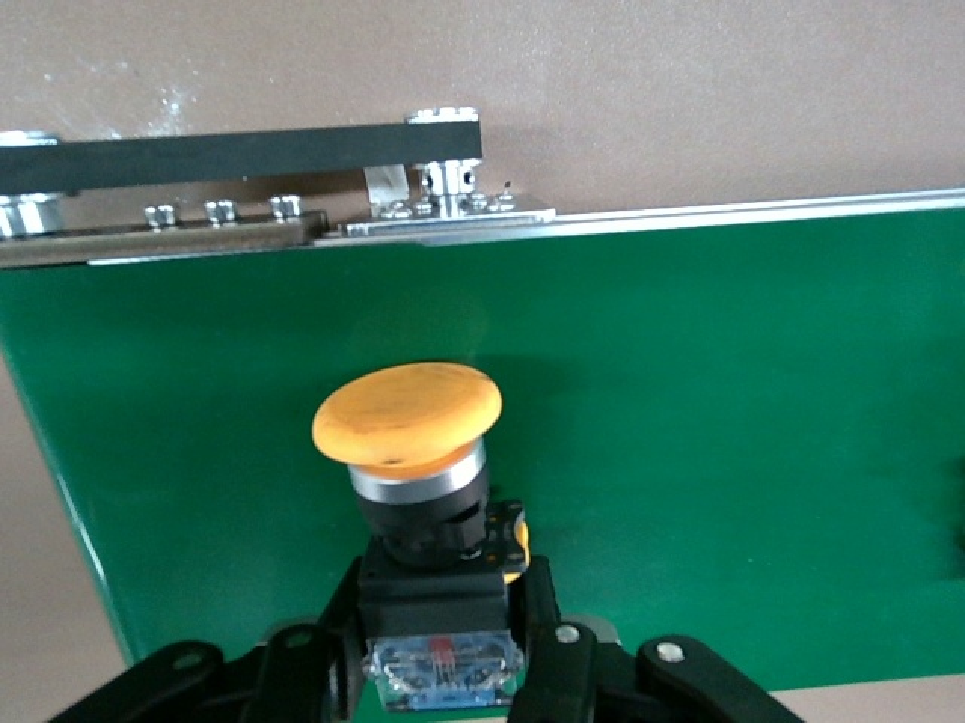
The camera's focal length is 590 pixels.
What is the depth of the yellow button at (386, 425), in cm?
11.7
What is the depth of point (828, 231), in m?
0.131
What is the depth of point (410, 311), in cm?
13.3
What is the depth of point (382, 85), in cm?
18.0
